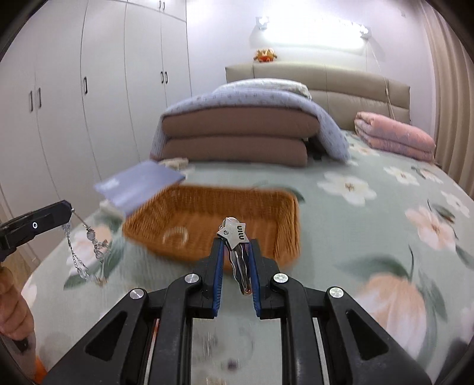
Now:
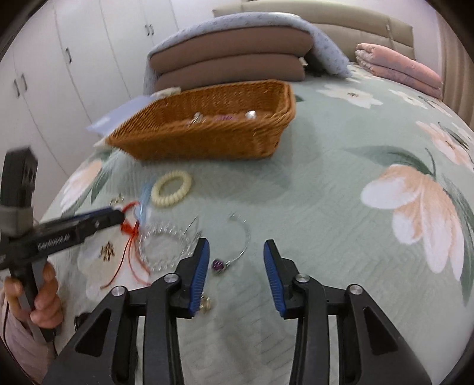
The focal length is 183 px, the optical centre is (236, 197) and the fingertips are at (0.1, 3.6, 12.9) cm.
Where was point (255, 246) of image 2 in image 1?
[258, 354]
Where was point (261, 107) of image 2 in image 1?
[267, 215]
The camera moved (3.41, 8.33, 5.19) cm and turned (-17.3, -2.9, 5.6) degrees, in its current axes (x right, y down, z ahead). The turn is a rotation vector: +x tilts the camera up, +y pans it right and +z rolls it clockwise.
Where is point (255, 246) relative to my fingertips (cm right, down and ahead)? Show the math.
Match in image 1: (258, 354)
Lens distortion: too large to triangulate
Depth by eye ≈ 14.7 cm
Right of the camera ≈ 1.6 cm
Down from the camera ≈ 4.1 cm
Offset = (right, down, depth) - fingertips = (1.6, 4.1, 14.7) - (0.1, 3.6, 12.9) = (1.5, 0.5, 1.8) cm
Between the fingers? no
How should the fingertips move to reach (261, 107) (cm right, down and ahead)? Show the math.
Match in image 1: (267, 215)
Lens distortion: too large to triangulate
Depth by eye ≈ 30.0 cm
Right of the camera ≈ 4.5 cm
Down from the camera ≈ -16.3 cm
Offset = (right, down, depth) - fingertips = (4.5, -16.3, 30.0) - (0.1, 3.6, 12.9) = (4.4, -19.9, 17.1) cm
Between the fingers? no
